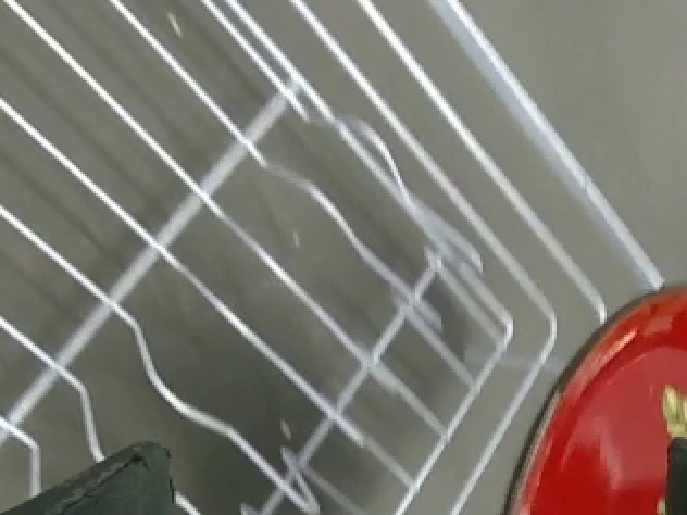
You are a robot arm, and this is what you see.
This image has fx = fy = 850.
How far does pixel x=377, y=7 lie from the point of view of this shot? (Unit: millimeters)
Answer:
About 446 millimeters from the camera.
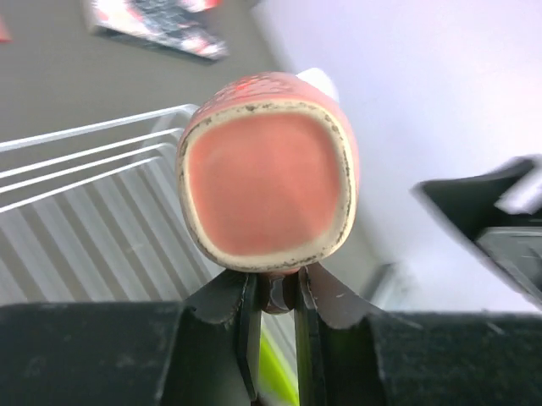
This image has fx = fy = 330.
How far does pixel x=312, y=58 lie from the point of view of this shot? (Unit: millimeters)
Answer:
About 741 millimeters from the camera.
